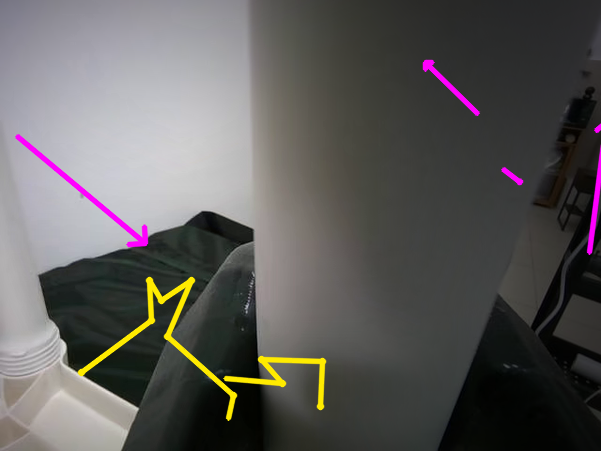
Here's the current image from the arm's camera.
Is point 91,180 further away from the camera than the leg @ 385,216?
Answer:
Yes.
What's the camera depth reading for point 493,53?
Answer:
1.7 in.
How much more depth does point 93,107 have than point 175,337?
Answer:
17.9 in.
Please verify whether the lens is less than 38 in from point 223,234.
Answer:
Yes.
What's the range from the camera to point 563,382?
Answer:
2.4 in.
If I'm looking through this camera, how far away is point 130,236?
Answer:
23.9 in.
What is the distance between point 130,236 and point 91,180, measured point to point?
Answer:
4.4 in.
